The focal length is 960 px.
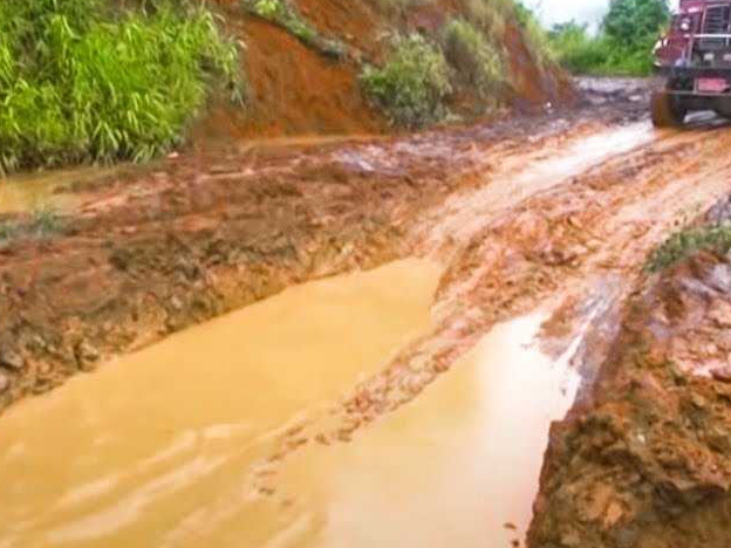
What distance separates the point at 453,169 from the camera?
942 cm

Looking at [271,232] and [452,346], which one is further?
[271,232]

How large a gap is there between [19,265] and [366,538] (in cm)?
299

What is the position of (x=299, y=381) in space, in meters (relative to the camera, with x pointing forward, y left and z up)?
(5.15, 0.35, -0.57)

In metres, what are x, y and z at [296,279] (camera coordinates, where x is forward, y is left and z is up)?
(6.64, 0.48, -0.03)

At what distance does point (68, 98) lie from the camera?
29.1 feet

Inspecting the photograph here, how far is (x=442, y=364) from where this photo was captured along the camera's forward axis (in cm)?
538

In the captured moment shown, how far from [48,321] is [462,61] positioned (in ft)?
33.6

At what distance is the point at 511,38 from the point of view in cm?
1658

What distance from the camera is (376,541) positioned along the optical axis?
3774 millimetres

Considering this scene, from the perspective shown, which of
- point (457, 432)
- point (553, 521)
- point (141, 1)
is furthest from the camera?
point (141, 1)

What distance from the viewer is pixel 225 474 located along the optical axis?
4.21 m

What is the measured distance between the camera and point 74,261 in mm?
5817

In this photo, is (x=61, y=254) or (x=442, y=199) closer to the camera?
(x=61, y=254)

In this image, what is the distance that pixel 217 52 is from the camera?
10530 millimetres

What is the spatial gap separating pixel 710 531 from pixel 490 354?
217cm

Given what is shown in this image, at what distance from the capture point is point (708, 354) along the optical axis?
4.43m

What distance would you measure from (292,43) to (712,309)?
25.6 ft

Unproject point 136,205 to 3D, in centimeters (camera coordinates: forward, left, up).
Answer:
(710, 171, 51)

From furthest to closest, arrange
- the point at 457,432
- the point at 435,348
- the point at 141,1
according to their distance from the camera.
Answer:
the point at 141,1, the point at 435,348, the point at 457,432

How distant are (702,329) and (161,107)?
615 centimetres

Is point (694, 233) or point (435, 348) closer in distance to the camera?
point (435, 348)

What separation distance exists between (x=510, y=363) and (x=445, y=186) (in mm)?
3653
